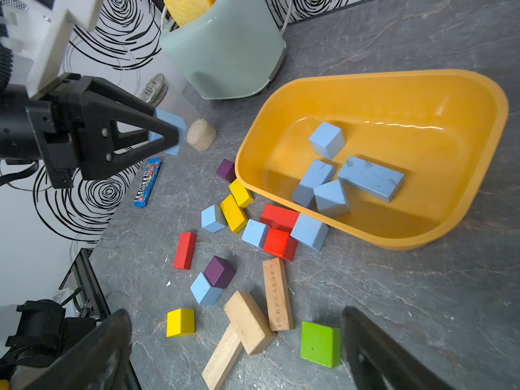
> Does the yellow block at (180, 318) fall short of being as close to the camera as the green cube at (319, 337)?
Yes
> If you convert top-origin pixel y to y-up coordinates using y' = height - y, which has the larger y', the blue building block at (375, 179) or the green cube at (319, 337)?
The blue building block
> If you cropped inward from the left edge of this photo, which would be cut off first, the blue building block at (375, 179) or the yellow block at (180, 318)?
The yellow block
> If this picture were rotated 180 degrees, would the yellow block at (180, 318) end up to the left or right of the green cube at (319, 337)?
Right
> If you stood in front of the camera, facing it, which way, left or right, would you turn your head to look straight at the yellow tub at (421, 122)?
Left
